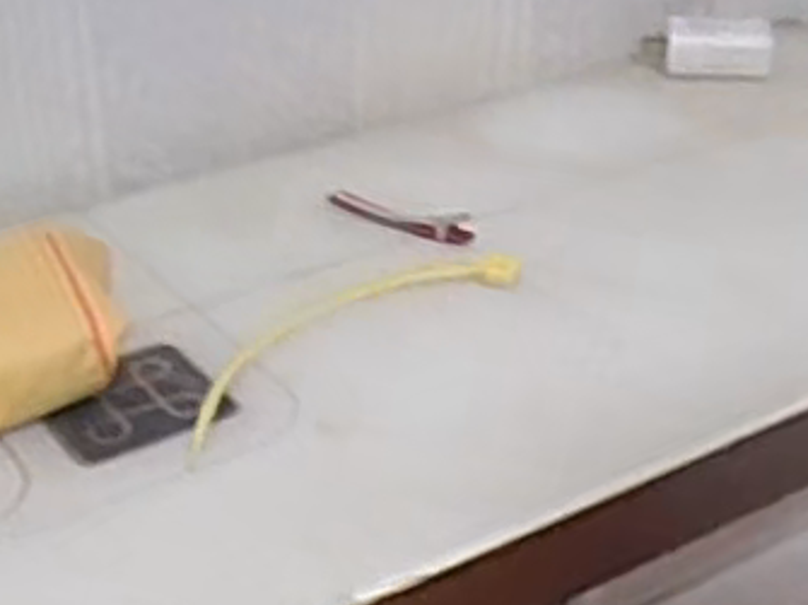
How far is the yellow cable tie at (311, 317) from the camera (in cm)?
58.4
